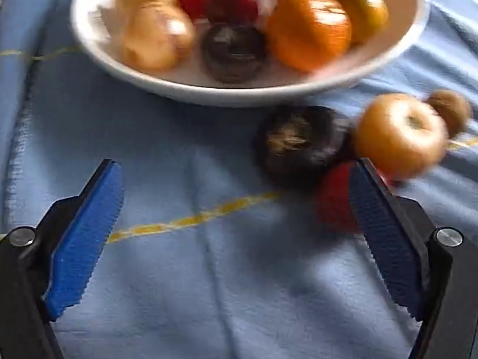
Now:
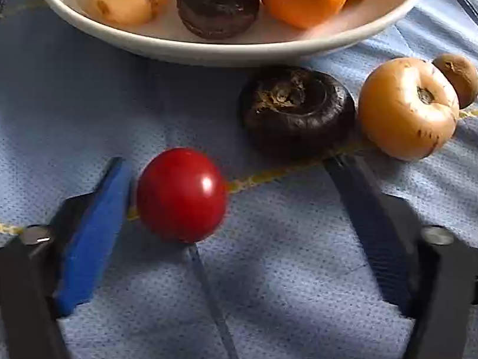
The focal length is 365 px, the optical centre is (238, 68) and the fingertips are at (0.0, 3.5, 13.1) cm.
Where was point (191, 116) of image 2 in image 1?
[211, 151]
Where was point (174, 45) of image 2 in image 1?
[193, 89]
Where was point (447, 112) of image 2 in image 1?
[435, 137]
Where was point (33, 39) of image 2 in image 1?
[72, 80]
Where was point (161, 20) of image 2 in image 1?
[185, 67]
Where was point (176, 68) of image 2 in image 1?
[198, 108]
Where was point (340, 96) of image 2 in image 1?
[341, 130]
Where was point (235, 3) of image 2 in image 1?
[248, 52]
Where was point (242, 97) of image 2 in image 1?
[256, 134]
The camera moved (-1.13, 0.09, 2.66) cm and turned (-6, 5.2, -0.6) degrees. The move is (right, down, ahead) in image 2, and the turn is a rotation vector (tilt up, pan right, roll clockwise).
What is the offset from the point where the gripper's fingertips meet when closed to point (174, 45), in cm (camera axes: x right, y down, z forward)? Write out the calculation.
Match in image 1: (193, 89)
Lens distortion: small
With the camera's turn undone = (193, 89) rotated by (6, -5.2, 0.6) degrees = (159, 50)
Shift in x = 159 - 174 = -15 px
Pixels from centre = 159 - 238 = -79 px
Depth = (focal length * move right - pixels from centre * move ahead) / shift = (365 * (-1.13) - (-79) * 2.66) / (-15) = (-412.45 - (-210.14)) / (-15) = -202.31 / (-15) = 13.5 cm
Right of the camera = (x - centre x) * depth / focal length = (174 - 238) * 13.5 / 365 = -2.4 cm
Down from the camera = (y - centre y) * depth / focal length = (45 - 68) * 13.5 / 365 = -0.9 cm
Offset = (right, down, depth) - fingertips = (-2.4, -0.9, 13.5) - (0.0, 3.5, 13.1) = (-2.4, -4.4, 0.4) cm
Between the fingers? no
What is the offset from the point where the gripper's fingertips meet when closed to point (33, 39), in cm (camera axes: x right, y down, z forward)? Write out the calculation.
Match in image 1: (72, 80)
Lens distortion: too large to triangulate
Estimated depth ≈ 19.4 cm
Right of the camera ≈ -12.3 cm
Down from the camera ≈ -1.8 cm
Offset = (right, down, depth) - fingertips = (-12.3, -1.8, 19.4) - (0.0, 3.5, 13.1) = (-12.3, -5.3, 6.3) cm
Between the fingers? no
